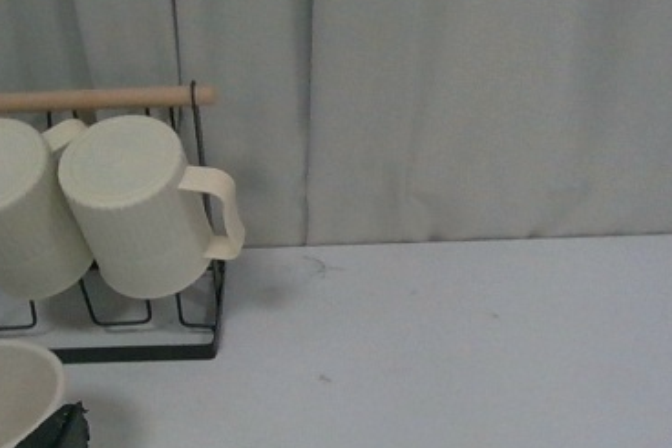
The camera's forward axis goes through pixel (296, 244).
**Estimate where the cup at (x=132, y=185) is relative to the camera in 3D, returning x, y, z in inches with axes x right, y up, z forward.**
(-3.7, 1.3, 16.3)

